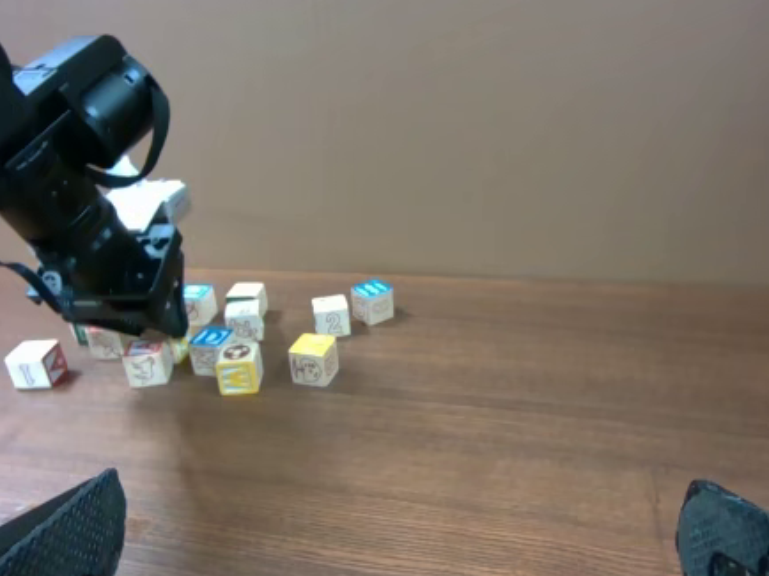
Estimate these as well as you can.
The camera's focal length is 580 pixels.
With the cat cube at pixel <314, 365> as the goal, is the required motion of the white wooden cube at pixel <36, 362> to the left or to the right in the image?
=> Right.
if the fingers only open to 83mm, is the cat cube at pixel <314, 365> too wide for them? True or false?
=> False.
